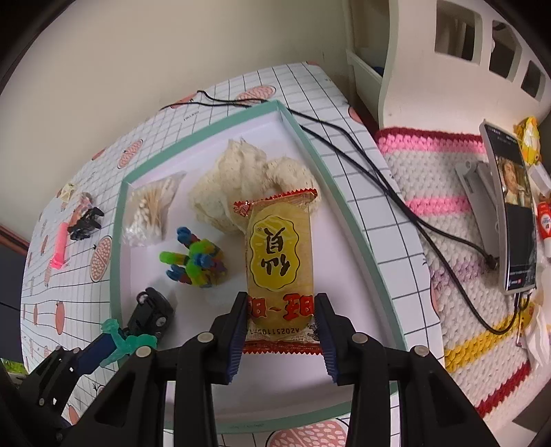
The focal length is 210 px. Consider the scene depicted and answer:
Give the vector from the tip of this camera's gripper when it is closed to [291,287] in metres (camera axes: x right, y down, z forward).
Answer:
(0.005, -0.013, -0.022)

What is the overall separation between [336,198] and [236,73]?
412 mm

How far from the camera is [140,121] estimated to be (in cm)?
36.0

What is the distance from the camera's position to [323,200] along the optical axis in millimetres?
171

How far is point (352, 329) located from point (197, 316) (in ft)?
0.430

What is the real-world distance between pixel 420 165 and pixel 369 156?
60 millimetres

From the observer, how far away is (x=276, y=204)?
126 millimetres

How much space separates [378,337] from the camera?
129 mm

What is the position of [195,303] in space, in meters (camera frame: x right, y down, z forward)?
(-0.072, 0.053, 0.168)

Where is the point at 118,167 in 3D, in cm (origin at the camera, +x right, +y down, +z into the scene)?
(-31.0, -14.5, 30.3)

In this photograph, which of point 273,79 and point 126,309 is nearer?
point 126,309

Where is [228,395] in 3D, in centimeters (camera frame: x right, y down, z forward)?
(-4.0, 12.2, 13.3)

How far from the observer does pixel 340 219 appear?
157 millimetres

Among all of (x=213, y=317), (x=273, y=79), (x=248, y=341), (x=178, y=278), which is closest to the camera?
(x=248, y=341)

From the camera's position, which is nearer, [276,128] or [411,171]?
[411,171]

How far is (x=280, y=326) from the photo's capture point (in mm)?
106

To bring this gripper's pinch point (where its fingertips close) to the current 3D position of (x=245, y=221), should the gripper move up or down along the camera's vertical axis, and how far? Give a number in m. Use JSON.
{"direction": "up", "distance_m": 0.050}

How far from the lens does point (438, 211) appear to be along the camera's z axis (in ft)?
0.526

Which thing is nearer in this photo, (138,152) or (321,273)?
(321,273)

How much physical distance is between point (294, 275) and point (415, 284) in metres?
0.103

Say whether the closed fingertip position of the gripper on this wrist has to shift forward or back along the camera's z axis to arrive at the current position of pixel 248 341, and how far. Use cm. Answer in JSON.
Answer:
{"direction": "back", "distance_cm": 1.9}

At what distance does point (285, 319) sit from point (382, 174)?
0.493 feet

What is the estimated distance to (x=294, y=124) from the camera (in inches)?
7.34

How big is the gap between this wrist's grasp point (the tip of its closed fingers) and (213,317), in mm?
68

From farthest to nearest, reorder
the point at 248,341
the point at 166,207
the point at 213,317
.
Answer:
the point at 166,207
the point at 213,317
the point at 248,341

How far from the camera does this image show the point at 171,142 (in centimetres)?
27.6

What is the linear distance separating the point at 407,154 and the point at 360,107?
0.949ft
